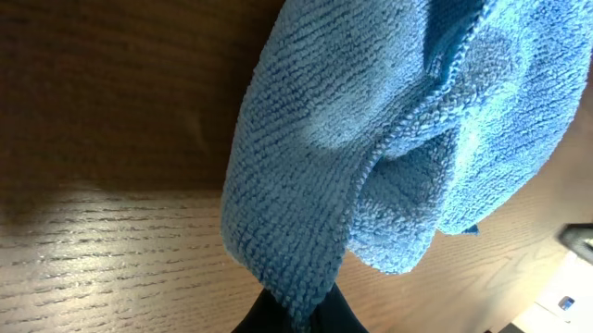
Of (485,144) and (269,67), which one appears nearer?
(269,67)

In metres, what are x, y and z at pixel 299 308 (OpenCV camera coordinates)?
(0.000, 0.031, 0.066)

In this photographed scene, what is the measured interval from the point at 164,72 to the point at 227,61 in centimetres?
1.7

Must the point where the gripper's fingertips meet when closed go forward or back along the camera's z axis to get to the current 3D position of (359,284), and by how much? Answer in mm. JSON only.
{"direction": "forward", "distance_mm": 89}

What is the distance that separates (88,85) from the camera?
0.068 metres

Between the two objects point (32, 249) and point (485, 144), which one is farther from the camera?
point (485, 144)

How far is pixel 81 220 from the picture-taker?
0.080m

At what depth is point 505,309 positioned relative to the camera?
1.863ft

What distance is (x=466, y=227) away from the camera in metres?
0.203

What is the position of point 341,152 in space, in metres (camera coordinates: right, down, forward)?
(0.013, -0.005, 0.090)

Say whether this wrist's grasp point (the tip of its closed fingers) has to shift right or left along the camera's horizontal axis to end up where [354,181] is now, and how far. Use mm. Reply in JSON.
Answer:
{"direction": "right", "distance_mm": 17}

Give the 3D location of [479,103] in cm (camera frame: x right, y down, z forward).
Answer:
(6.9, -2.4, 11.3)

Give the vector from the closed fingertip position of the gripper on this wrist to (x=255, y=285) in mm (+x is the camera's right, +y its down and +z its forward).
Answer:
(-18, 18, 36)

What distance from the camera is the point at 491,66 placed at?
4.82 inches

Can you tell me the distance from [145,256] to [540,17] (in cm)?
19.3

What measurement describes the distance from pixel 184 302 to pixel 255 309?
0.065m

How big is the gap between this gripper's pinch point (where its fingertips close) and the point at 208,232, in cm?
3.4

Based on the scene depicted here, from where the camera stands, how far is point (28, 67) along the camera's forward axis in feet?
0.200

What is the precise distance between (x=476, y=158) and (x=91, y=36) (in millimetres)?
187

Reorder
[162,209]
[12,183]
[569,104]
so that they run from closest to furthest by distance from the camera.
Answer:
[12,183] < [162,209] < [569,104]

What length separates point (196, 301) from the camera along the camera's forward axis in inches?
4.55

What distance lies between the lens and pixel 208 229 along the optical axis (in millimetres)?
104

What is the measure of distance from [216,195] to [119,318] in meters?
0.053

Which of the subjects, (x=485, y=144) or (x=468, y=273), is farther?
(x=468, y=273)

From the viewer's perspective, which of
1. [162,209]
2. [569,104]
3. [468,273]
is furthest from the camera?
[468,273]

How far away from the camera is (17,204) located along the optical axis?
0.070 metres

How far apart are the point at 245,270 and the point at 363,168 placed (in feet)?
0.222
